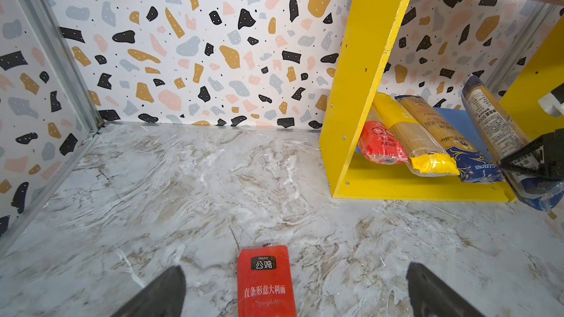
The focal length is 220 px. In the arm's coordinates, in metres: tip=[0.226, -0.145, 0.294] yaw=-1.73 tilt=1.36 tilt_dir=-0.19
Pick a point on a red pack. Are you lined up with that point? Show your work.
Red pack: at (267, 312)
Going straight down, the gripper lands: below the picture
Error right in the picture ≈ 0.003 m
Error up in the picture ≈ 0.070 m
Picture right, in the arm's axes = (cos(yaw), sin(yaw)) = (cos(-1.73), sin(-1.73)) = (-0.159, -0.987)
Picture up, in the arm's axes = (-sin(yaw), cos(yaw)) = (0.987, -0.159)
Move = error right × picture right + error up × picture up = 0.003 × (-0.159, -0.987) + 0.070 × (0.987, -0.159) = (0.069, -0.014) m
New position = tip + move = (0.226, -0.145) + (0.069, -0.014) = (0.295, -0.159) m
Length of the move = √(0.069² + (-0.014)²) = 0.070 m
Lined up (within 0.02 m)? 0.070 ≥ 0.02, so no
